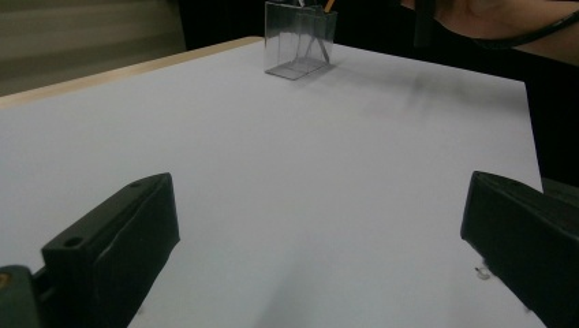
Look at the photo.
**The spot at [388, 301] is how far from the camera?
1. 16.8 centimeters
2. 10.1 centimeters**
1

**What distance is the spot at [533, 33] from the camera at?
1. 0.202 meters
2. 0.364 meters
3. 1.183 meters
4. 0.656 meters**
2

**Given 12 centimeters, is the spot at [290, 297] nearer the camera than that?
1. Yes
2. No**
2

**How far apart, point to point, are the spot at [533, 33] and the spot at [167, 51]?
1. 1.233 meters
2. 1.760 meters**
2

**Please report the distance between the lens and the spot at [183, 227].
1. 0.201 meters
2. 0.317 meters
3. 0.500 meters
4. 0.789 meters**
1

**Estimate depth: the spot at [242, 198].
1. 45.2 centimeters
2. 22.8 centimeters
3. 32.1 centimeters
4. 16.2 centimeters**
2

